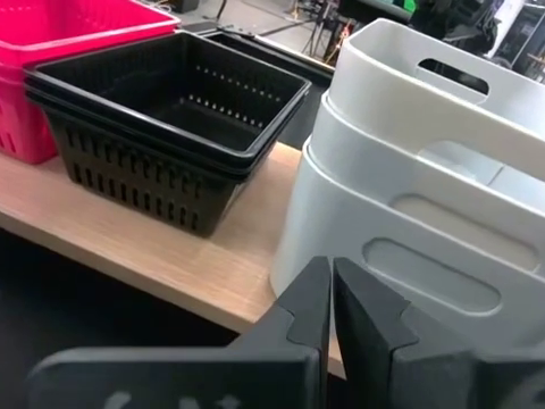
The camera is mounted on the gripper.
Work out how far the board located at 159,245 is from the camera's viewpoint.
I'd estimate 0.238 m.
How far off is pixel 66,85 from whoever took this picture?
Close to 0.212 m.
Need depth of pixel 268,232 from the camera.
About 0.274 m.
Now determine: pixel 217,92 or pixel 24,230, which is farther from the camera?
Pixel 217,92 is further away.
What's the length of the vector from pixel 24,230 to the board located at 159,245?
Roughly 0.078 m.
